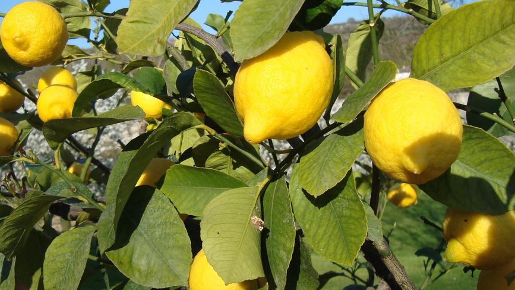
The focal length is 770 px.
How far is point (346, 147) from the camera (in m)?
0.53
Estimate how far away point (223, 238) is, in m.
0.57
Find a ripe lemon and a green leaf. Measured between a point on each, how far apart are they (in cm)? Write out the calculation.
Ripe lemon: at (284, 88), depth ≈ 53.8 cm
Green leaf: at (134, 170), depth ≈ 57.4 cm
Gap across the image ≈ 12.3 cm
Depth gap = 57.4 − 53.8 = 3.6 cm
Straight-line distance = √(gap across the image² + depth gap²) = √(12.3² + 3.6²) = 12.8 cm
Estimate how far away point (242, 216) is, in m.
0.58
